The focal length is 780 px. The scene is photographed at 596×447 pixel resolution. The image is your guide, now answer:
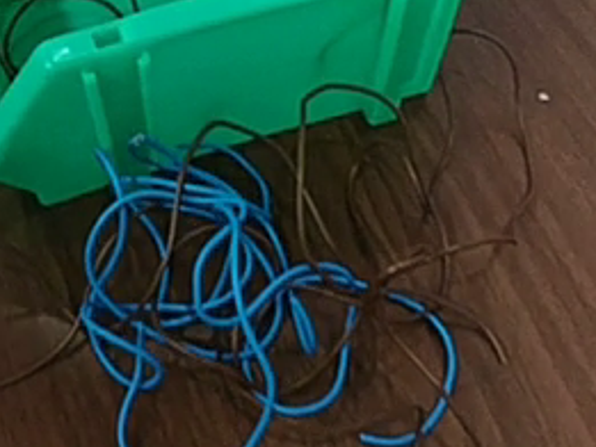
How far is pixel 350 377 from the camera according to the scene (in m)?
0.230

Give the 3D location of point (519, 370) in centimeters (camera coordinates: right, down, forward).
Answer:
(7.0, 4.5, 23.5)

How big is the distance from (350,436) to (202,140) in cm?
10.4

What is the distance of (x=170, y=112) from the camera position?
0.226 metres

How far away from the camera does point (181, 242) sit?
0.801 feet

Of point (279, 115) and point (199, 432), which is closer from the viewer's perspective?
point (199, 432)

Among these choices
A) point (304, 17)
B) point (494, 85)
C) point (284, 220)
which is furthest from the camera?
point (494, 85)

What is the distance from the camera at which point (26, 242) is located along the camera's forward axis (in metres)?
0.244

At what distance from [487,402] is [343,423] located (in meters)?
0.046

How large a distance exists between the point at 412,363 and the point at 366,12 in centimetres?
10.6

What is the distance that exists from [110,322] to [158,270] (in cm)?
2.3

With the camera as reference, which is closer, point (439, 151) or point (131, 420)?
point (131, 420)

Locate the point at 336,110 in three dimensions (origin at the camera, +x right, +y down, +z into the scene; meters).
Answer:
(0.014, -0.040, 0.270)

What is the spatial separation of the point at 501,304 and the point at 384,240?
44 millimetres

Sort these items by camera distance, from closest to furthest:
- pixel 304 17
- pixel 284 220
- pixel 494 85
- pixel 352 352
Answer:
1. pixel 304 17
2. pixel 352 352
3. pixel 284 220
4. pixel 494 85

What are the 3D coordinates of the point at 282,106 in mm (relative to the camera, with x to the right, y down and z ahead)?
(-5, -38, 251)

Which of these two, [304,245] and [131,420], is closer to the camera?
[131,420]

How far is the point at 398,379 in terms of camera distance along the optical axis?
0.231 meters

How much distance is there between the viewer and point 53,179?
235 mm

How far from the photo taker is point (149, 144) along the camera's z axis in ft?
0.751

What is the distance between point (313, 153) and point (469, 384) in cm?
9.5

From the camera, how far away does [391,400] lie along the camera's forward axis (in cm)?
22.7

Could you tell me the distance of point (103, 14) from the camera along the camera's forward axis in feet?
0.966
